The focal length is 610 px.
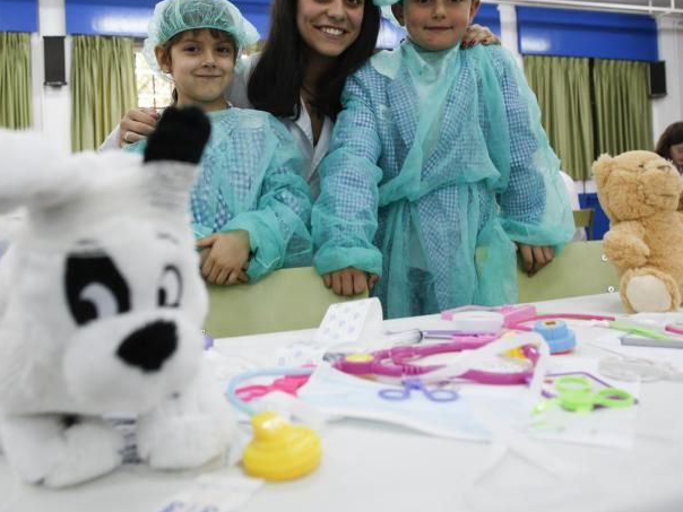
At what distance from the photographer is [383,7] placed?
1.45 meters

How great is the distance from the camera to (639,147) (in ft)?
23.6

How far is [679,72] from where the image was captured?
7130 millimetres

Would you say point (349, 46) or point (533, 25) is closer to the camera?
point (349, 46)

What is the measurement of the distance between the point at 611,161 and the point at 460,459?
807 mm

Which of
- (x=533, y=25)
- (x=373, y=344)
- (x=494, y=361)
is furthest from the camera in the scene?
(x=533, y=25)

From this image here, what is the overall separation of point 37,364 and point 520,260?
1.12m

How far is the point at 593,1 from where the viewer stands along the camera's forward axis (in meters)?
6.65

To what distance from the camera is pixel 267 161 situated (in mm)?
1223

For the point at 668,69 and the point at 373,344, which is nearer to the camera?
the point at 373,344

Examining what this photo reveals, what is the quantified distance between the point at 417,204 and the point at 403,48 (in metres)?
0.37

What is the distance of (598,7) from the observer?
6.44 meters

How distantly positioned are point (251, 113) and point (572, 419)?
3.02 ft

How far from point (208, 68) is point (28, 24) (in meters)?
4.48

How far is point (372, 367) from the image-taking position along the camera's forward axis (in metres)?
0.67

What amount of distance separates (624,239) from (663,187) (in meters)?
0.11

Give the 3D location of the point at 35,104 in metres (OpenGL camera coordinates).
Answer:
(-2.65, 1.31, -4.98)

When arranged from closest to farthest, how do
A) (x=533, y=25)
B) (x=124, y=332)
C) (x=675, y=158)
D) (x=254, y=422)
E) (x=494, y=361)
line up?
(x=124, y=332)
(x=254, y=422)
(x=494, y=361)
(x=675, y=158)
(x=533, y=25)

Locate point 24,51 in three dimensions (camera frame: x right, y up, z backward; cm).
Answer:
(-267, 172, -480)

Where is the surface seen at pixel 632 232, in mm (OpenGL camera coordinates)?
(492, 43, -1071)

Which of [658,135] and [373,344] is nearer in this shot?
[373,344]

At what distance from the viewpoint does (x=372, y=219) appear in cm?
119

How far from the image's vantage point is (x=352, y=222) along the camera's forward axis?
1.16 meters
